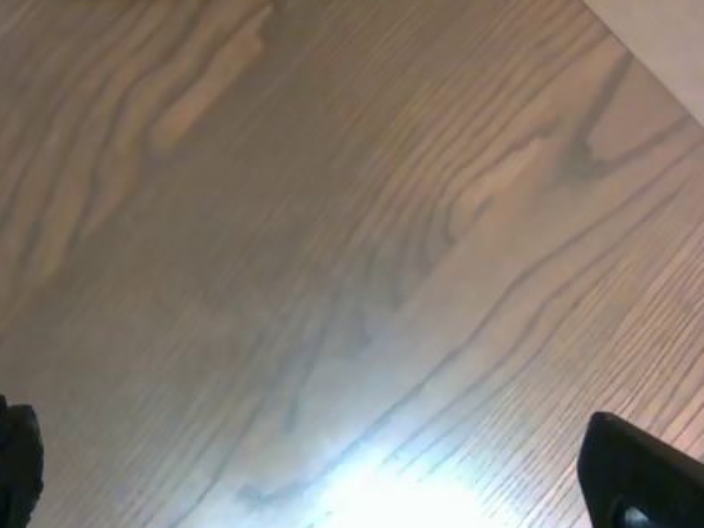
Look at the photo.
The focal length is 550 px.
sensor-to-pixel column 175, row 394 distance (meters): 0.340
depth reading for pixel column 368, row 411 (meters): 0.366
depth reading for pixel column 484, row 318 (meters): 0.380
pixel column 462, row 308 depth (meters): 0.377
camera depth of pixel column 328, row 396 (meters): 0.360
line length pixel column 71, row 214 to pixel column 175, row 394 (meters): 0.130
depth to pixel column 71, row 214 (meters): 0.324
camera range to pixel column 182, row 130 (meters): 0.336
